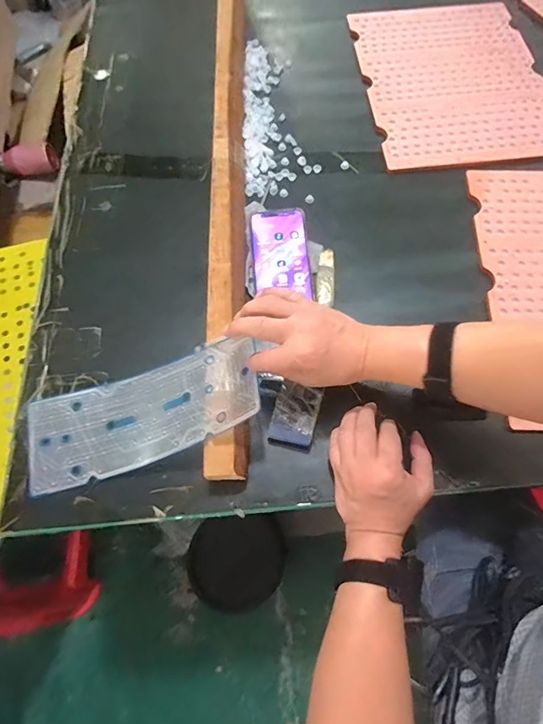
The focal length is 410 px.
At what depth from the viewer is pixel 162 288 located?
55.2 centimetres

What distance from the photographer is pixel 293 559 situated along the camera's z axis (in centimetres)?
108.7

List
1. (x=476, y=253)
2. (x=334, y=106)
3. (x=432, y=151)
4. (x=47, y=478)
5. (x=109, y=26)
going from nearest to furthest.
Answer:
(x=47, y=478)
(x=476, y=253)
(x=432, y=151)
(x=334, y=106)
(x=109, y=26)

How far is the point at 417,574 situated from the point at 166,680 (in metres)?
0.953

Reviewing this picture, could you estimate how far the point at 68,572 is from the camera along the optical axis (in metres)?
1.072

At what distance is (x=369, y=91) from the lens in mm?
651

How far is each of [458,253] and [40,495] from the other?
57.8cm

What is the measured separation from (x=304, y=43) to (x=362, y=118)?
0.227m

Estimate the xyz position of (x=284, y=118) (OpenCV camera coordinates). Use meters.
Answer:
(0.023, -0.381, 0.636)

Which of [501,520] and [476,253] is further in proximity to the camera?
[476,253]

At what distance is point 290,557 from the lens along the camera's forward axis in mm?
1085

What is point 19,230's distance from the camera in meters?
0.727

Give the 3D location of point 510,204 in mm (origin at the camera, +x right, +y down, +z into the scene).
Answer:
(337, -220, 549)

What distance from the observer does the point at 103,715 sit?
101.3 cm

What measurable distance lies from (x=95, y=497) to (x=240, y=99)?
0.607 metres

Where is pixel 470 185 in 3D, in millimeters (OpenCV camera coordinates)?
(287, -254, 566)

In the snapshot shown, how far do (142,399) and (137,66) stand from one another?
603 mm

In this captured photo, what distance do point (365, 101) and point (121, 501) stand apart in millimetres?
679

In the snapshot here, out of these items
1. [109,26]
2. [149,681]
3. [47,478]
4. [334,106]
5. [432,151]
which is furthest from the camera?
[149,681]

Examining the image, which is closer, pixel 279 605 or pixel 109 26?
pixel 109 26

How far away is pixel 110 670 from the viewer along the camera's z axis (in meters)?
1.051

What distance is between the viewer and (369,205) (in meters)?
0.570
